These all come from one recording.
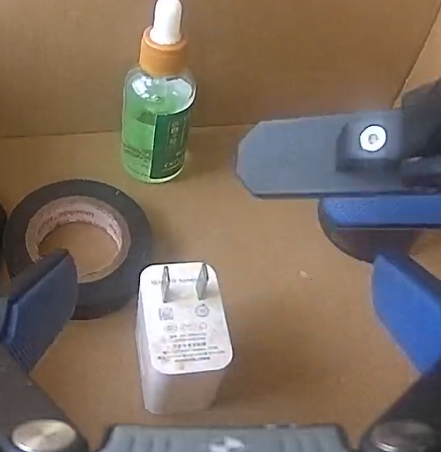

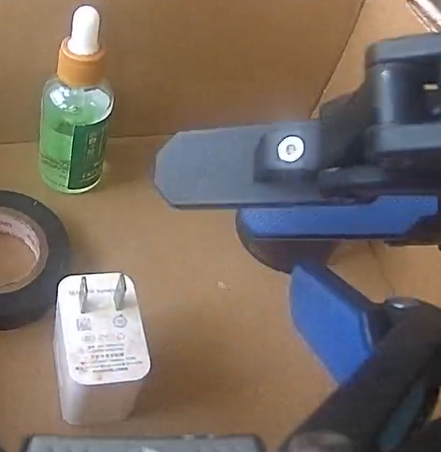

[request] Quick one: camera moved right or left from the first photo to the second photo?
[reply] right
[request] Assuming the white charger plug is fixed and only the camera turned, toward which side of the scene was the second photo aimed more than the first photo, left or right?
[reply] right
